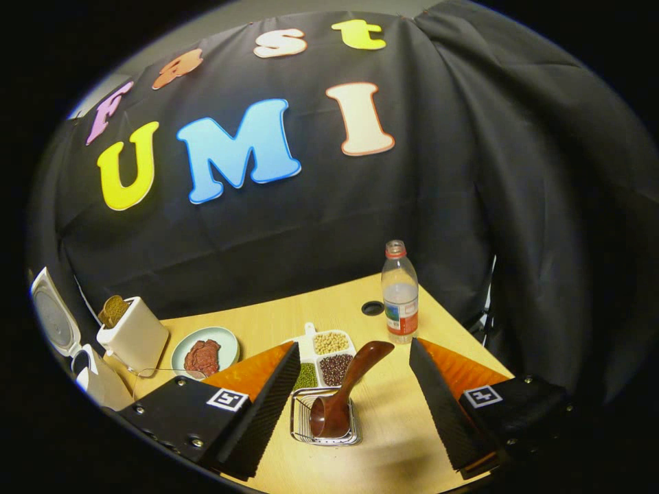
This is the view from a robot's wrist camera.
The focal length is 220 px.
The distance between the lens and the pale plate at 215,333 is 44 cm.
Measured across, the bottle at 398,273 comes to 5 cm.
